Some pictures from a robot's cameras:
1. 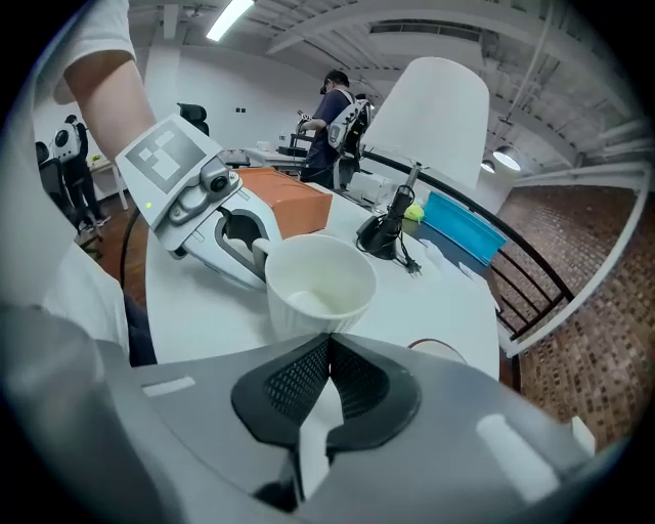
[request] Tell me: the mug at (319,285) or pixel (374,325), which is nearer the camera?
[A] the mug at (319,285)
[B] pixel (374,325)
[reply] [A]
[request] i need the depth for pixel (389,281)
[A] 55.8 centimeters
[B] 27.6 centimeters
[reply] [B]
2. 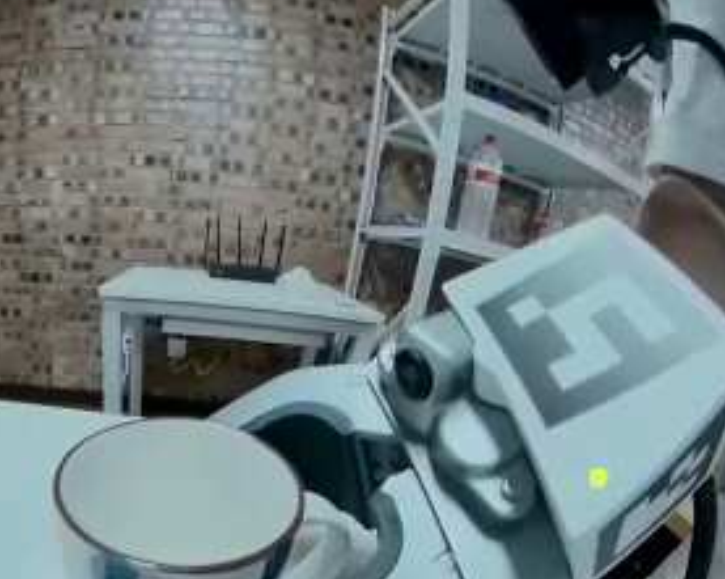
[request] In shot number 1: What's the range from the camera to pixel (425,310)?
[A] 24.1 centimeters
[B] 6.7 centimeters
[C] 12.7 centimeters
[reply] [A]
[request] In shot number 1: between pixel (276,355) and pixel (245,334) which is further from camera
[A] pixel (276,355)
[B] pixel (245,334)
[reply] [B]
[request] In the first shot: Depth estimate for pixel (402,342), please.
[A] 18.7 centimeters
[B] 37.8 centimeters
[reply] [A]
